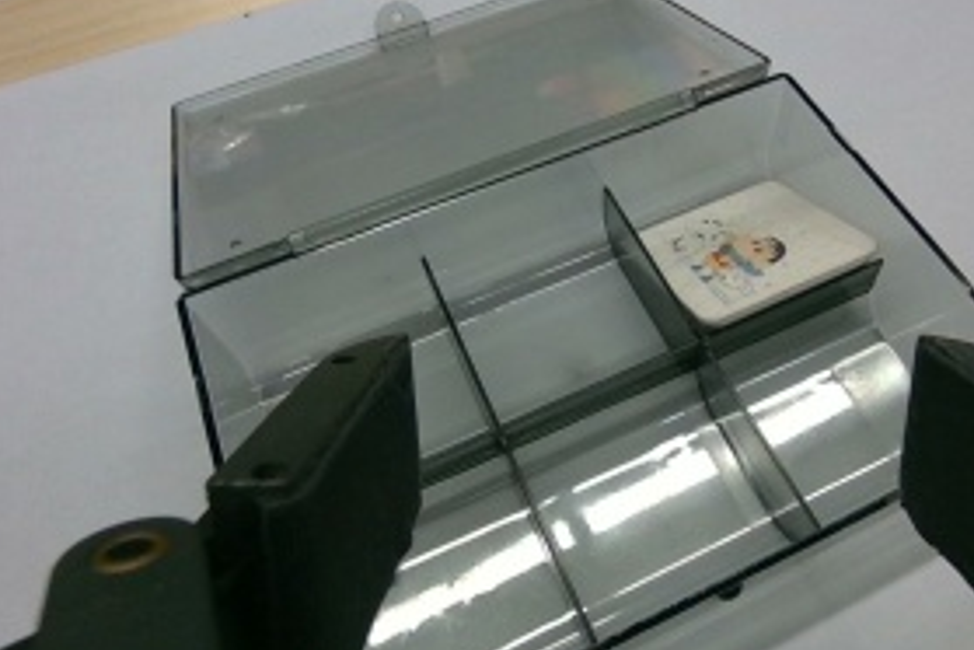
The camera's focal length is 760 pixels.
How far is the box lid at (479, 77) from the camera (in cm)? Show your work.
Actual span ≈ 18.6 cm
Edges: (176, 192), (676, 4)
Span in the image = √((676 - 176)² + (192 - 4)²) = 534 px
Distance from the camera = focal length × actual span / span in the image = 760 × 18.6 / 534 = 26.5 cm
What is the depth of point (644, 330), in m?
0.235
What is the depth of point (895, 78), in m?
0.292
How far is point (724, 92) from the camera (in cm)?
22.7
